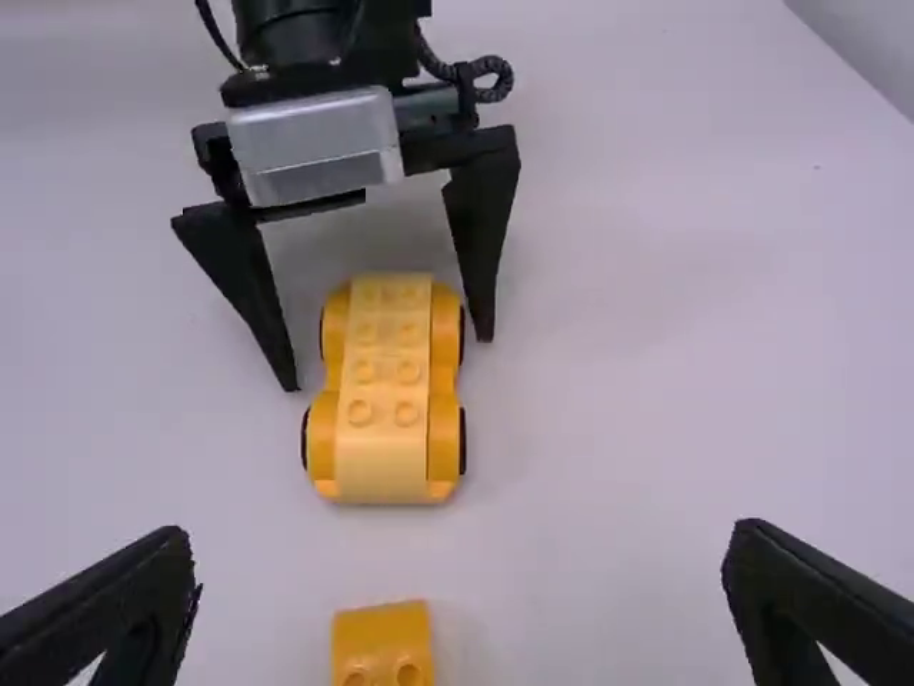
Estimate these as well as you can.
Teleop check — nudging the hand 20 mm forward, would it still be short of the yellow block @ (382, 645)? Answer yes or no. yes
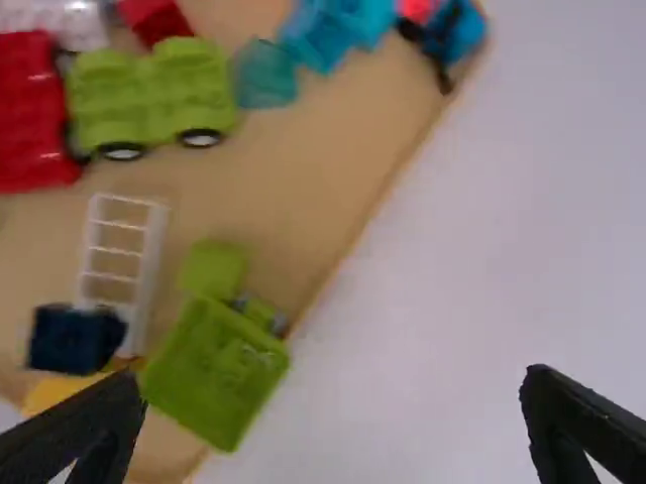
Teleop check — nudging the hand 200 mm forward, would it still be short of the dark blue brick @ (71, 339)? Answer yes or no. no
